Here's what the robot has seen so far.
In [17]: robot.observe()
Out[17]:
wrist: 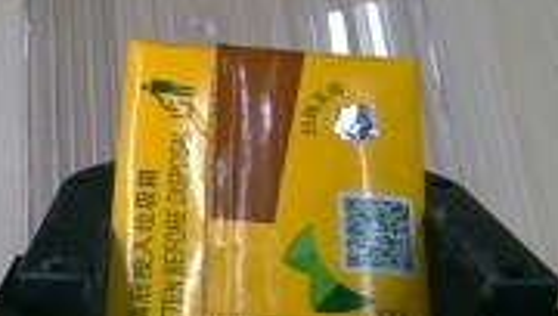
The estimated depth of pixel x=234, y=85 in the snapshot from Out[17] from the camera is 77 mm.
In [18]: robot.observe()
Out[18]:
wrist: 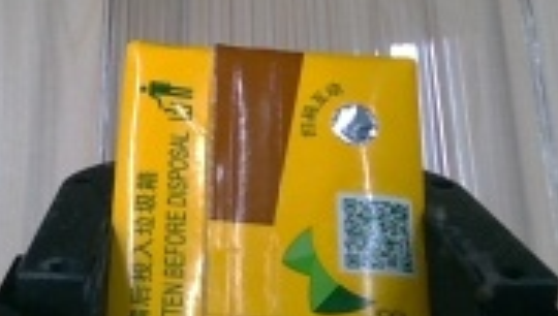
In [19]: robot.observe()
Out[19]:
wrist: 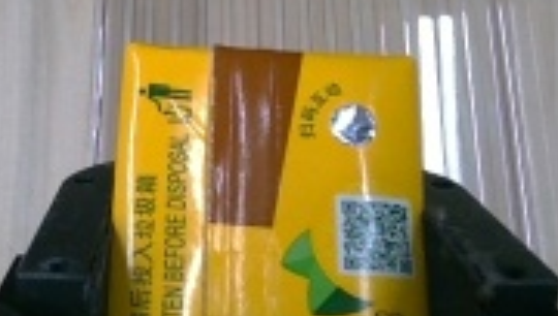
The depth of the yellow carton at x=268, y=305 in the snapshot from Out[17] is 70 mm.
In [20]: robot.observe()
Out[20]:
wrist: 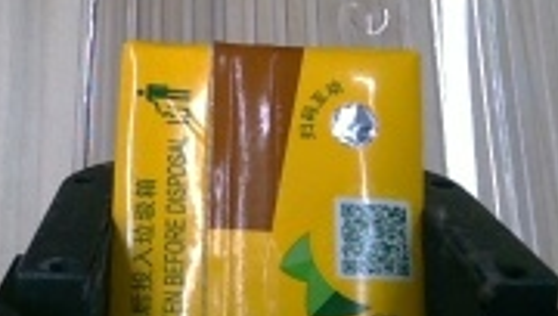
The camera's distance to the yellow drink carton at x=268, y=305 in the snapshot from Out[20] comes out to 69 mm.
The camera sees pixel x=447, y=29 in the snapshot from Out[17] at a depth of 361 mm.
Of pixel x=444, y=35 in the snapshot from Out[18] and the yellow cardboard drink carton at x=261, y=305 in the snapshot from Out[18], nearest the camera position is the yellow cardboard drink carton at x=261, y=305 in the snapshot from Out[18].
